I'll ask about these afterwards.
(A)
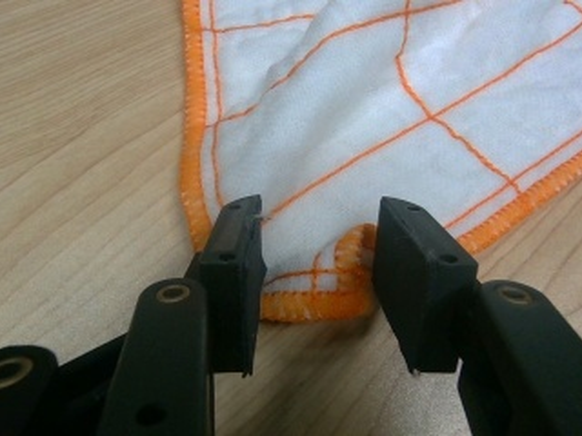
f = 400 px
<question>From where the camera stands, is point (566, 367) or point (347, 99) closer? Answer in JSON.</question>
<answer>{"answer": "point (566, 367)"}</answer>
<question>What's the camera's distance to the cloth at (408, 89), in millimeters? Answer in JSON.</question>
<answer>{"answer_mm": 144}</answer>
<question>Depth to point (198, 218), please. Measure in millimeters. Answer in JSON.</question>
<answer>{"answer_mm": 116}</answer>
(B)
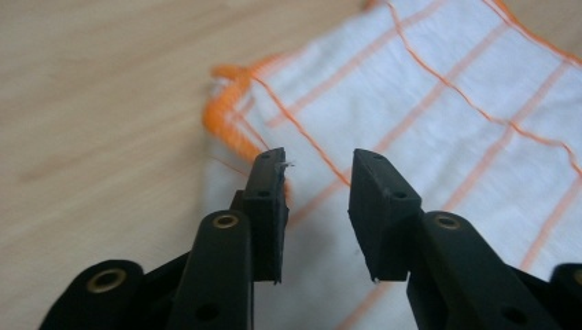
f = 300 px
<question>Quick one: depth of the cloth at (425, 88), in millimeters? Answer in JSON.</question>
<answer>{"answer_mm": 176}</answer>
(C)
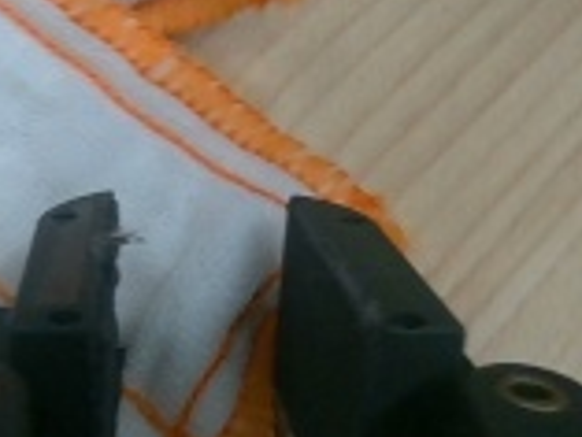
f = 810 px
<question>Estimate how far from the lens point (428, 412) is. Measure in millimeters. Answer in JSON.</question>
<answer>{"answer_mm": 77}</answer>
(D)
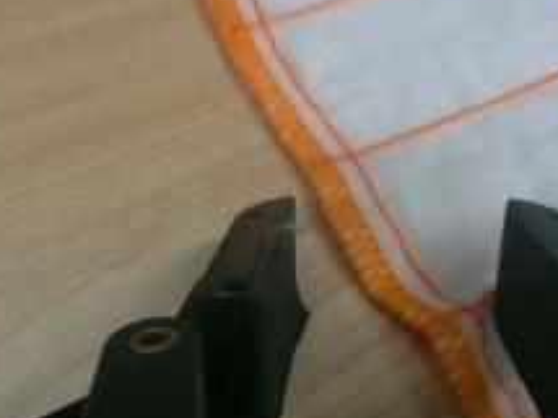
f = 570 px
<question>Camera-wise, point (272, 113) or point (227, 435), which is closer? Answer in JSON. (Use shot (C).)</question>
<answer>{"answer": "point (227, 435)"}</answer>
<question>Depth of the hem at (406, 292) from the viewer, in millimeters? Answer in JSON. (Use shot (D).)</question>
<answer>{"answer_mm": 111}</answer>
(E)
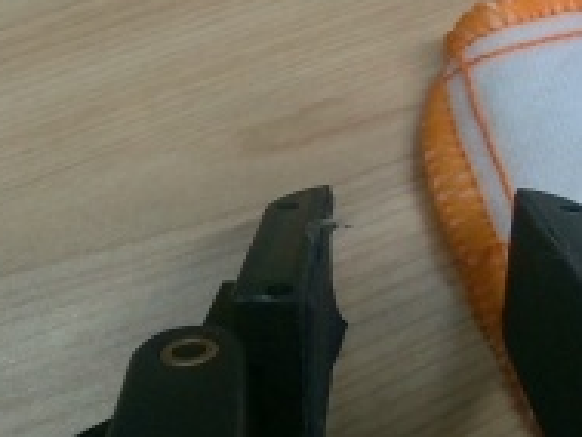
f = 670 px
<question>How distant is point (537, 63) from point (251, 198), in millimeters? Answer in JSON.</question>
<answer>{"answer_mm": 65}</answer>
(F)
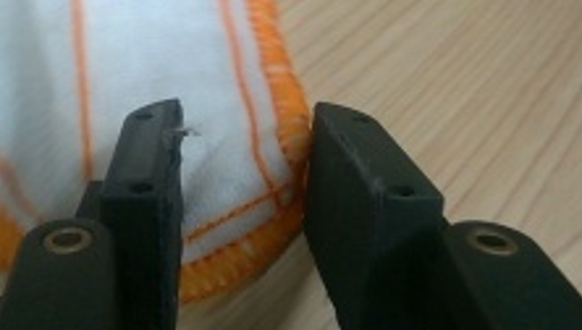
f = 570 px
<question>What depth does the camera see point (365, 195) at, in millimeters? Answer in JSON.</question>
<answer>{"answer_mm": 78}</answer>
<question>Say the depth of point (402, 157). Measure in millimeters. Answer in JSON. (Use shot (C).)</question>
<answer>{"answer_mm": 134}</answer>
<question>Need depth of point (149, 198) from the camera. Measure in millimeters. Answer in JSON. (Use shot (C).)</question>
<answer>{"answer_mm": 104}</answer>
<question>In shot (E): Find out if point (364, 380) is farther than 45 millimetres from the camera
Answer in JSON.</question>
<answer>{"answer": true}</answer>
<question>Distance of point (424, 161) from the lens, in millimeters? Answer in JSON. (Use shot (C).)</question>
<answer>{"answer_mm": 134}</answer>
